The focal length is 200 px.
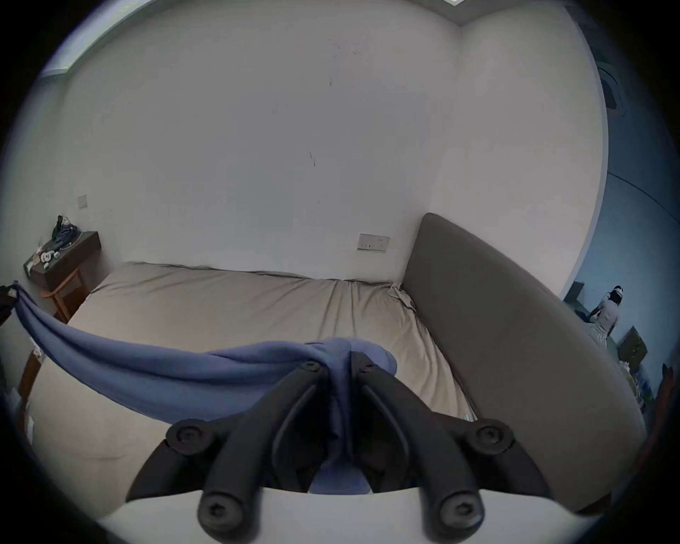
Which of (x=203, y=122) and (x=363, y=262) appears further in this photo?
(x=363, y=262)

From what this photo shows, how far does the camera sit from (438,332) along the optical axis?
83.5cm

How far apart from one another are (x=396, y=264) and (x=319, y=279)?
1.566 feet

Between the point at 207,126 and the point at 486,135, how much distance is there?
4.187 ft

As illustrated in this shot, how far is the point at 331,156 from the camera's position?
0.847 meters

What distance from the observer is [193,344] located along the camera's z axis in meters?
0.605

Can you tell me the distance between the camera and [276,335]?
75.2 centimetres

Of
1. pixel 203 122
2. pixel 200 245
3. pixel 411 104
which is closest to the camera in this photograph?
pixel 203 122

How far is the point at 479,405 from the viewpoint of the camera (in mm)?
509

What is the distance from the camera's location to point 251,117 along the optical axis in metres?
0.686

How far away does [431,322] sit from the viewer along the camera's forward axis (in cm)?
89.5

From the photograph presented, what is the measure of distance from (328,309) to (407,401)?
900 mm

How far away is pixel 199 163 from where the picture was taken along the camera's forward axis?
2.431 ft

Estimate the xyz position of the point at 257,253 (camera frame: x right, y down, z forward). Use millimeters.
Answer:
(-452, -107, 1046)

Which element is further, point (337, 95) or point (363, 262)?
point (363, 262)

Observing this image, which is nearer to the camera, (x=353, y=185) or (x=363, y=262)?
(x=353, y=185)

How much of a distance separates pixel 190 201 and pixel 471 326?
56.07 inches

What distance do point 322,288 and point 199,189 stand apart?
848 millimetres

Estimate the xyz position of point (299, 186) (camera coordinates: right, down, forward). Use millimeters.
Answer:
(-196, -414, 900)

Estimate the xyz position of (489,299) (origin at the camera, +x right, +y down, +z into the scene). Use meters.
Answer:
(0.524, 0.093, 0.577)

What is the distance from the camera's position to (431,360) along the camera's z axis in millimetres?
749

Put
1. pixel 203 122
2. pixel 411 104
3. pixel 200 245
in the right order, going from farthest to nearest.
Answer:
pixel 200 245 → pixel 411 104 → pixel 203 122

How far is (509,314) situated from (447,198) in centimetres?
66.3
